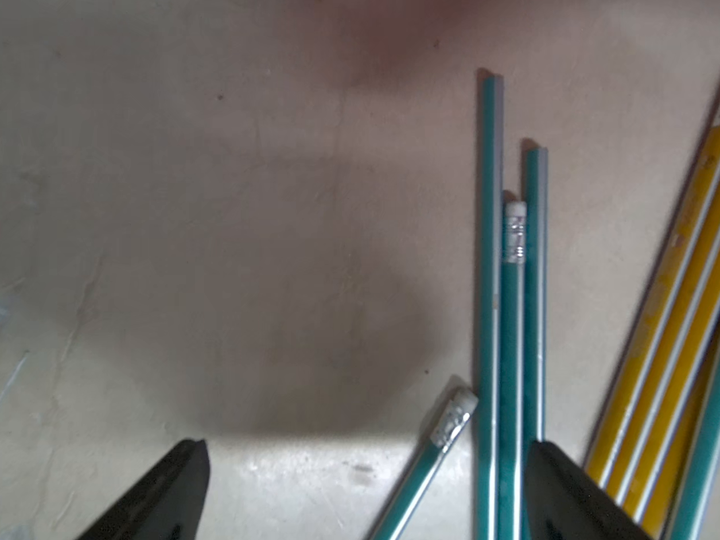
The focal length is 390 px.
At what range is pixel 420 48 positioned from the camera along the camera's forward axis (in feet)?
0.406

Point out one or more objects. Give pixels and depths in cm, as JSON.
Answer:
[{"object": "teal pencils", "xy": [510, 355], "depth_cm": 12.9}]

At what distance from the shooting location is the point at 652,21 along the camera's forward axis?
0.123 meters

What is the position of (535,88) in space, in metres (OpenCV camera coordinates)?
(0.060, -0.058, 0.125)

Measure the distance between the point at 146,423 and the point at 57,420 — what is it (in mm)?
28

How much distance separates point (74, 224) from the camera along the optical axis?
12.6cm

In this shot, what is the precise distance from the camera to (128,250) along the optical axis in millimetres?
127

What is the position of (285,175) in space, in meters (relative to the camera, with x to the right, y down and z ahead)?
(-0.024, -0.029, 0.126)

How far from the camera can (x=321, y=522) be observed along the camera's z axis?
133mm

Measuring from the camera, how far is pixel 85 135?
125 millimetres

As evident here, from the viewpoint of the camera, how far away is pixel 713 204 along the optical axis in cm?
12.5

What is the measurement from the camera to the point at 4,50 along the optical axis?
12.3 centimetres

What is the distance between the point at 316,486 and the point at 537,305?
3.62 inches

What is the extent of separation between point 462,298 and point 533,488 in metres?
0.053

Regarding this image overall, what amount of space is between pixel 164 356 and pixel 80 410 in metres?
0.031
